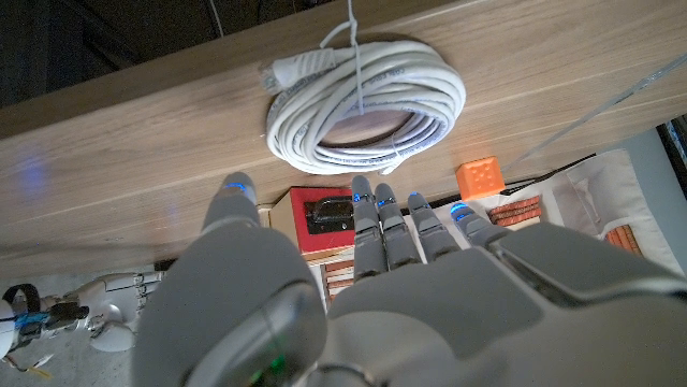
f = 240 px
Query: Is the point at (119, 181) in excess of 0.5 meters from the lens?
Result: no
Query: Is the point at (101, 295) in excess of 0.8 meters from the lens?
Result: no
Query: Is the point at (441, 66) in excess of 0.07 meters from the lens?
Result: yes
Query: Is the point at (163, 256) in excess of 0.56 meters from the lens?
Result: yes
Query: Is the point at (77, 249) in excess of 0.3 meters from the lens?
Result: yes
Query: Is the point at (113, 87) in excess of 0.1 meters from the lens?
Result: yes
